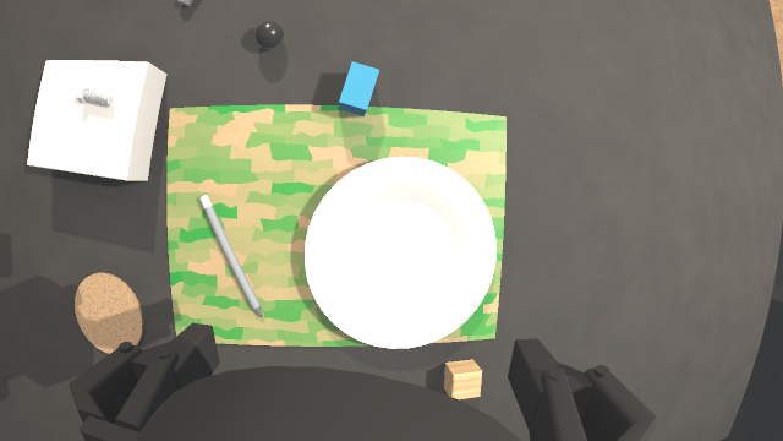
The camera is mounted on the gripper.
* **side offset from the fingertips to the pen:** 13.3 cm left
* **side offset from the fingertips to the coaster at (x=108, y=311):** 27.5 cm left
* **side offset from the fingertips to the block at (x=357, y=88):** 2.0 cm left
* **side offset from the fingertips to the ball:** 9.6 cm left
